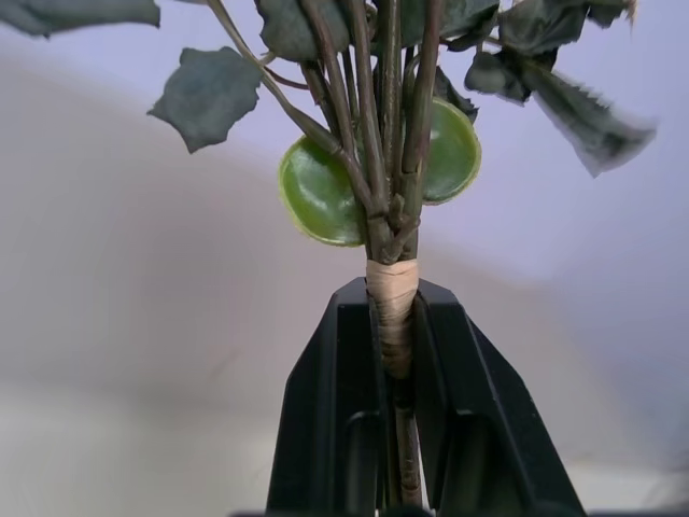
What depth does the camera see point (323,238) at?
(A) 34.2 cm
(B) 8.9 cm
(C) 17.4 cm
B
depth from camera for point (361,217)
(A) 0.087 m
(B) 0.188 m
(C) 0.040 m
A
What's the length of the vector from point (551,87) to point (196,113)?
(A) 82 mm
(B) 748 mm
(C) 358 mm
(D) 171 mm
A
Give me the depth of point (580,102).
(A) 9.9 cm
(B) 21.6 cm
A
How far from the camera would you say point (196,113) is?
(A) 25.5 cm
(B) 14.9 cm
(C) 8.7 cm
C
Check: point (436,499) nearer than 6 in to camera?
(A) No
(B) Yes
B
